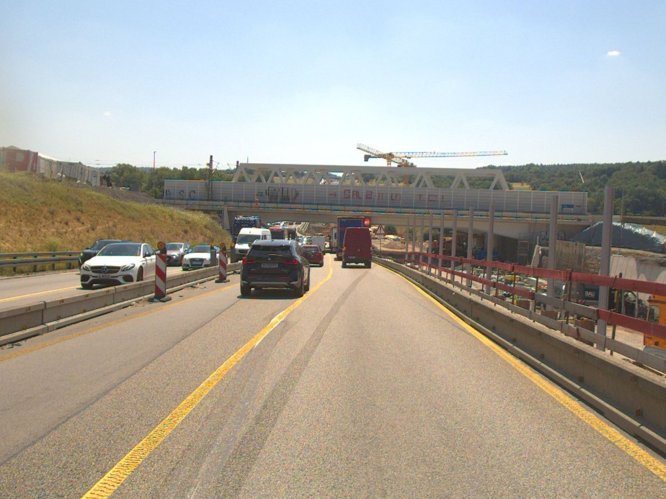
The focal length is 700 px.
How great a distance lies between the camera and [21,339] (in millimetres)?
10933

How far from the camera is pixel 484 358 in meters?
9.51

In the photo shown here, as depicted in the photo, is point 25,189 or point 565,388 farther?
point 25,189

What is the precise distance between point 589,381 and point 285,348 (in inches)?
180

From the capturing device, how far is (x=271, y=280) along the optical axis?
19289mm

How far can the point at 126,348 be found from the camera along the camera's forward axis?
33.1 ft

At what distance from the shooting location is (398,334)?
11935 mm

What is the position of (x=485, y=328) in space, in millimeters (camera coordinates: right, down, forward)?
(2718, 1339, 12375)

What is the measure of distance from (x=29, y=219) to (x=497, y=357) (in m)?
42.4

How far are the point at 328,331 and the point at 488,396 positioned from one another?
5.64m

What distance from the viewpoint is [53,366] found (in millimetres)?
8580

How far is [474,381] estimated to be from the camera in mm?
7988

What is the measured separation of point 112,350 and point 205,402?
368 cm

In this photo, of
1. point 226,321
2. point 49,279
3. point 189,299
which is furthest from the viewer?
point 49,279

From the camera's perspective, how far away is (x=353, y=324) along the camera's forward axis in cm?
1350

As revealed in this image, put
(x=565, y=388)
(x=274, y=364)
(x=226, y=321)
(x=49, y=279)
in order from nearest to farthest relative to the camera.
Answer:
1. (x=565, y=388)
2. (x=274, y=364)
3. (x=226, y=321)
4. (x=49, y=279)

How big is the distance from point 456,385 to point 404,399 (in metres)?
1.05

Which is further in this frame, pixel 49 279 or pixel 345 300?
pixel 49 279

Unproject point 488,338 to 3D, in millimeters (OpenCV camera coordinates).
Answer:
(2590, 1409, 11555)

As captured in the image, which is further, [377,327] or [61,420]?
[377,327]

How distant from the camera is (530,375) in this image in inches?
329

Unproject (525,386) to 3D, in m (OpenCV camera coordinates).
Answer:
(2.11, 1.44, 7.63)

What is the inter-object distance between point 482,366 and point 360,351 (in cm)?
193
